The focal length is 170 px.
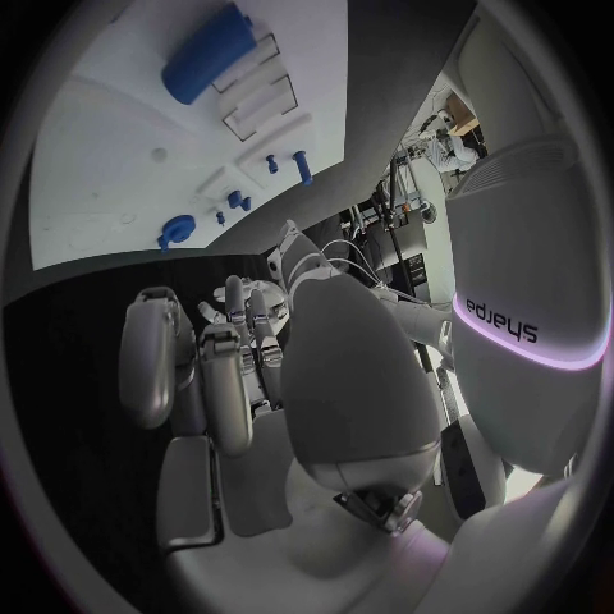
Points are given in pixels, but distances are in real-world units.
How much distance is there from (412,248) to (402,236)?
0.146 m

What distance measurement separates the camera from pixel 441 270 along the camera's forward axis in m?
2.584

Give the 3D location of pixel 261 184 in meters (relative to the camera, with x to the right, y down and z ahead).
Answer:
(-0.073, -0.169, 0.268)

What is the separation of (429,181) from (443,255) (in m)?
1.115

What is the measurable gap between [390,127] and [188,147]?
0.331 metres

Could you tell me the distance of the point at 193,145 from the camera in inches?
4.99

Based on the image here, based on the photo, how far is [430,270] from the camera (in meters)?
2.645

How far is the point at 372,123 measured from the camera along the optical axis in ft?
0.700

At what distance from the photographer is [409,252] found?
1485 mm

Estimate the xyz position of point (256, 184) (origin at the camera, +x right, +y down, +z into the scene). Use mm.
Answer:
(-81, -166, 262)

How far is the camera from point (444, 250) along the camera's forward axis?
246.5 cm

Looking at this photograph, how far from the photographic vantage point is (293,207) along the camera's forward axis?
1.523ft

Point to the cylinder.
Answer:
[205,54]

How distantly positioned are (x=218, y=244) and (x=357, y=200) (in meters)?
0.574

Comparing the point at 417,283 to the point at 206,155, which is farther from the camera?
the point at 417,283

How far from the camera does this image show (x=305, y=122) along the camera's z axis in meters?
0.168

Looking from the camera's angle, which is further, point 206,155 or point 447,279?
point 447,279

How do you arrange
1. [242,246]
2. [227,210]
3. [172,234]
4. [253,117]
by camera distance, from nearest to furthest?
[253,117]
[172,234]
[227,210]
[242,246]
